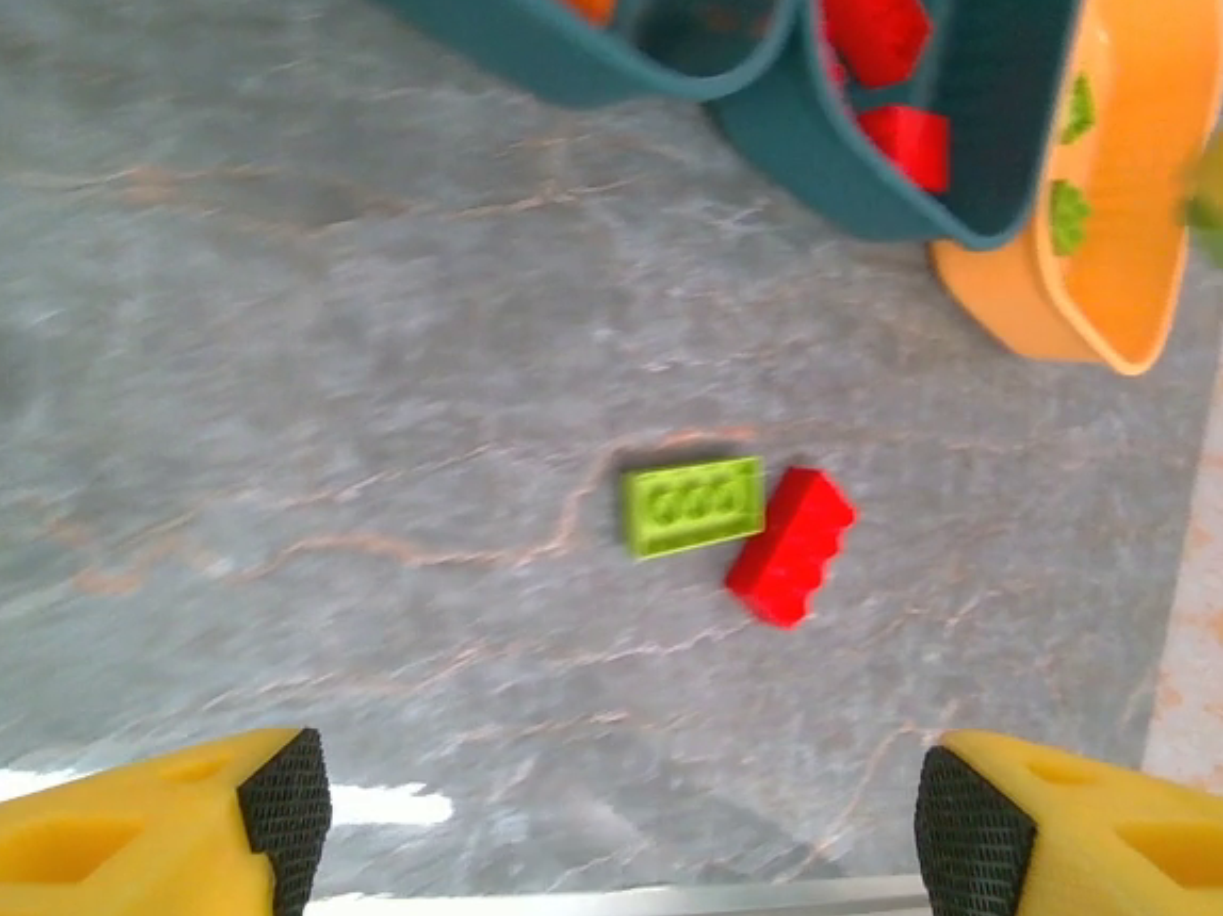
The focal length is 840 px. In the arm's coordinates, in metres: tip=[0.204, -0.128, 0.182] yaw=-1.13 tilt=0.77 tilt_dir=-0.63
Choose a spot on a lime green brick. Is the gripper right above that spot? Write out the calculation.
Lime green brick: pixel (699, 503)
Going straight down, the gripper lands at: (215, 540)
Error right in the image ≈ 0.175 m
Error up in the image ≈ -0.009 m (measured parallel to the ground, though from here the point appears above the landing spot)
Image right, in the arm's axes = (cos(yaw), sin(yaw)) = (cos(-1.13), sin(-1.13)) = (0.427, -0.904)
Image up, in the arm's axes = (-sin(yaw), cos(yaw)) = (0.904, 0.427)
Move = error right · image right + error up · image up = 0.175 · (0.427, -0.904) + (-0.009) · (0.904, 0.427) = (0.067, -0.162) m
Goal = tip + move = (0.204, -0.128) + (0.067, -0.162) = (0.271, -0.290) m
Length of the move = √(0.067² + (-0.162)²) = 0.175 m
Lined up (within 0.02 m)? 0.175 ≥ 0.02, so no
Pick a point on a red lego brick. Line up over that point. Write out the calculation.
Red lego brick: pixel (776, 574)
Going straight down, the gripper lands at: (215, 540)
Error right in the image ≈ 0.208 m
Error up in the image ≈ -0.042 m
Image right, in the arm's axes = (cos(yaw), sin(yaw)) = (cos(-1.13), sin(-1.13)) = (0.427, -0.904)
Image up, in the arm's axes = (-sin(yaw), cos(yaw)) = (0.904, 0.427)
Move = error right · image right + error up · image up = 0.208 · (0.427, -0.904) + (-0.042) · (0.904, 0.427) = (0.051, -0.206) m
Goal = tip + move = (0.204, -0.128) + (0.051, -0.206) = (0.255, -0.334) m
Length of the move = √(0.051² + (-0.206)²) = 0.212 m
Already lined up (within 0.02 m)? 0.212 ≥ 0.02, so no
